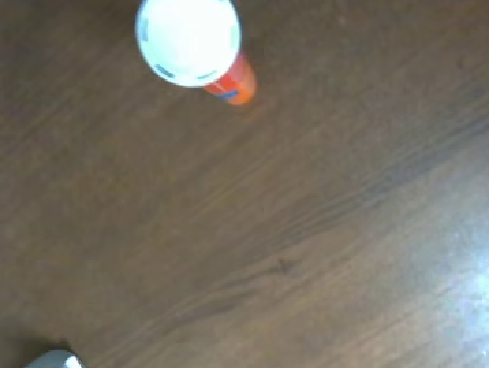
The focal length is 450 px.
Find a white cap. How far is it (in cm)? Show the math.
Position in the image: (189, 34)
Edges: (137, 40), (239, 40)
Apparent span = 239 - 137 = 102 px
Physical span ≈ 3.5 cm
Depth = focal length * physical span / apparent span = 450 * 3.5 / 102 = 15.4 cm
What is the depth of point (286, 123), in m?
0.286
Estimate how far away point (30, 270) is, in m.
0.320
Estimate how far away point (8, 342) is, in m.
0.334
